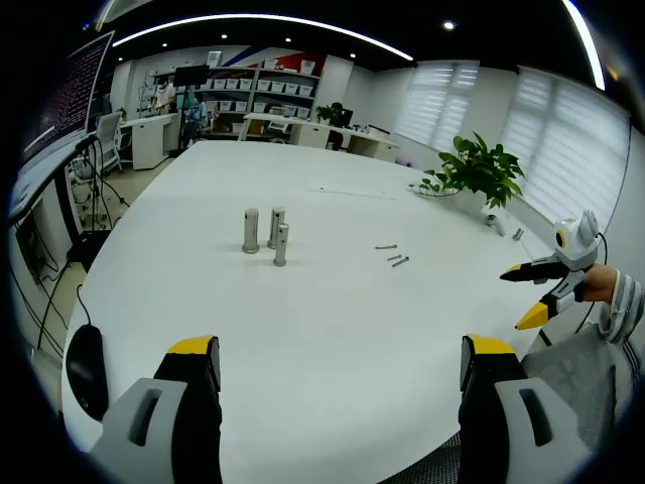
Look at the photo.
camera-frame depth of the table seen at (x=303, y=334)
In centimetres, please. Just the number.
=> 22.6
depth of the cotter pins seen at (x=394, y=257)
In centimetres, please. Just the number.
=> 41.0
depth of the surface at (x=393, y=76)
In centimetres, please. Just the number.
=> 407.2
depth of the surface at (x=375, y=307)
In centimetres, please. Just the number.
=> 29.2
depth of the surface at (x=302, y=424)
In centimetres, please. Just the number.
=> 14.2
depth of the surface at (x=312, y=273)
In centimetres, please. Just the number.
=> 31.2
